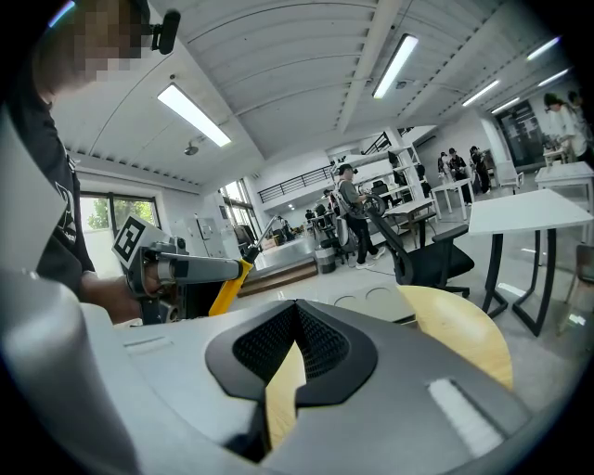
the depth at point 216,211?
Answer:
Approximately 3.69 meters.
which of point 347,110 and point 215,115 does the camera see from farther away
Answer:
Point 347,110 is the more distant one.
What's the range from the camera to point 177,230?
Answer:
2.00 meters.
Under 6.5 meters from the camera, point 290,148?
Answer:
Yes
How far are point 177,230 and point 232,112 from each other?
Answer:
It comes to 2.04 meters.
